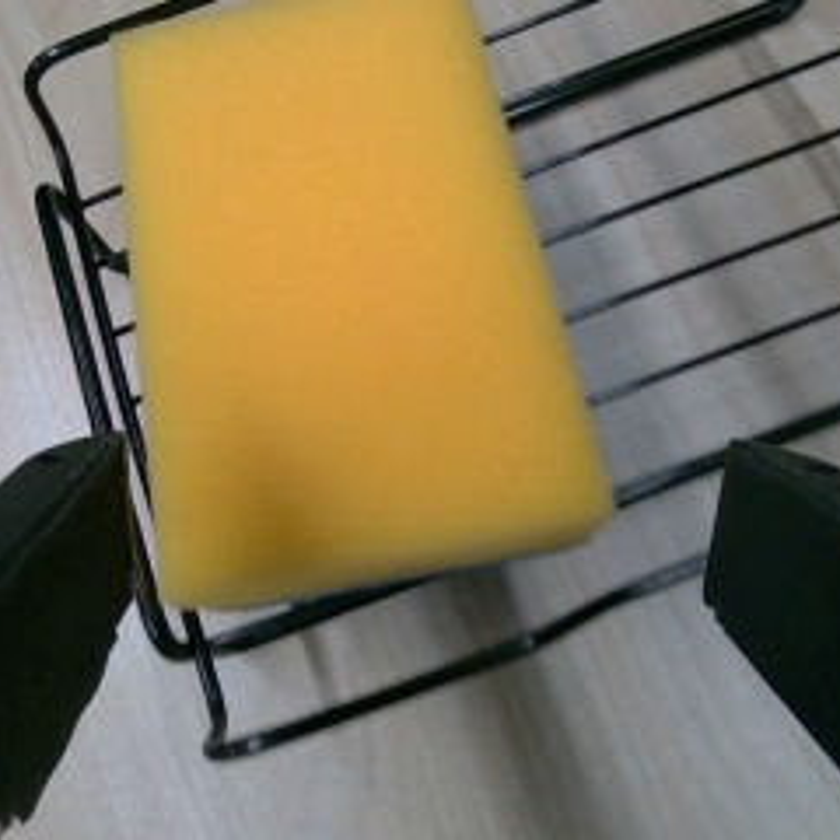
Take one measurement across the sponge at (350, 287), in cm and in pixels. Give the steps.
Physical size ≈ 6.9 cm
Opposite edges: (138, 326), (541, 254)
Size in pixels = √((541 − 138)² + (326 − 254)²) = 409 px
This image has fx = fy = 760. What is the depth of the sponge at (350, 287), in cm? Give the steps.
Depth = focal length × physical size / size in pixels = 760 × 6.9 / 409 = 12.8 cm
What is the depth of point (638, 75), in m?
0.203
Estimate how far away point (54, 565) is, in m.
0.074
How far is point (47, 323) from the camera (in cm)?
20.8
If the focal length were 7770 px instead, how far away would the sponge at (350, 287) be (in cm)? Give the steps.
Depth = focal length × physical size / size in pixels = 7770 × 6.9 / 409 = 131.1 cm
